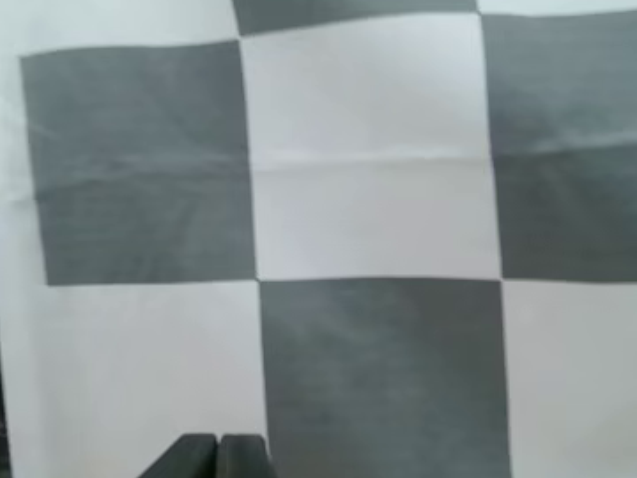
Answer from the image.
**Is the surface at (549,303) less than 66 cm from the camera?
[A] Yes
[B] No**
A

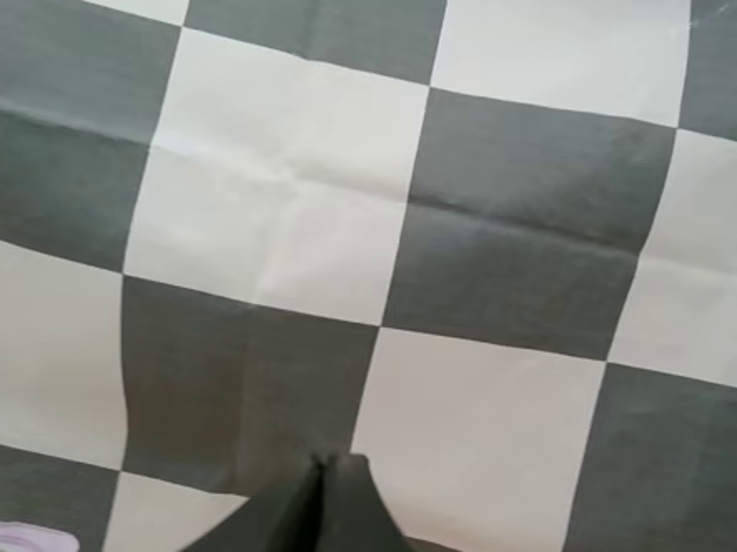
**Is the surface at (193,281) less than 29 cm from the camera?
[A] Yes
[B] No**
B

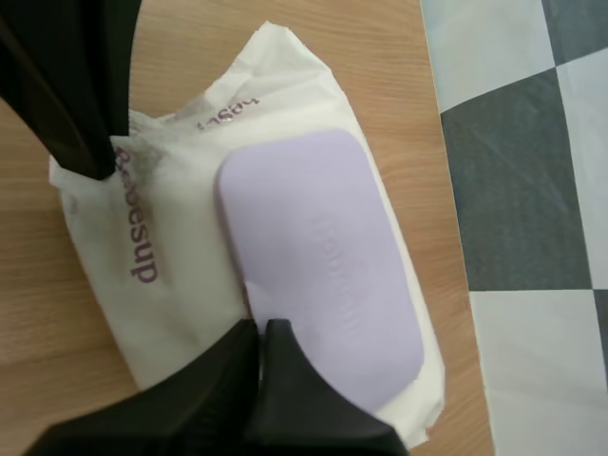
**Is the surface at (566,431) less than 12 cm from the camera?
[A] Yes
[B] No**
B

